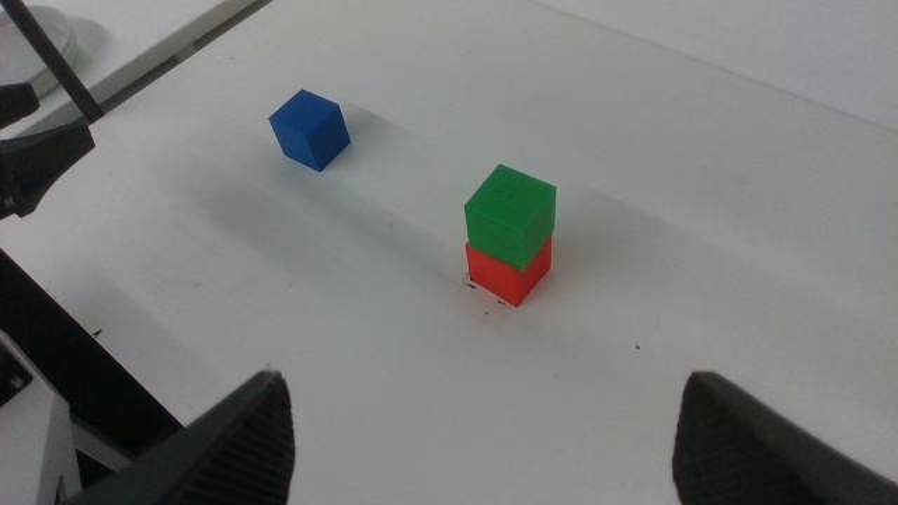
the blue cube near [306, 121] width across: 2.6 inches
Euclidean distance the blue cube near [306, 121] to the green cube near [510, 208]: 9.8 inches
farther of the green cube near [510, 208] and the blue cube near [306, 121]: the blue cube
